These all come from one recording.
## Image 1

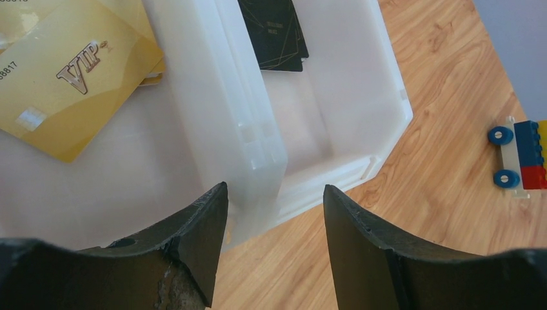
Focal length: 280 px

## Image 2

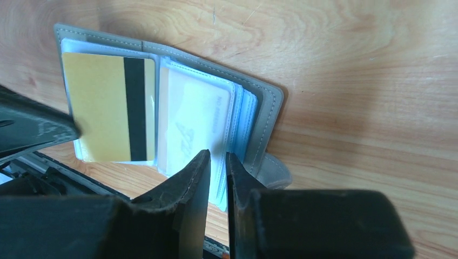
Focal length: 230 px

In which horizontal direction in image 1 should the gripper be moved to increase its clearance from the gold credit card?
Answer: right
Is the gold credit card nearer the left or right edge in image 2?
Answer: left
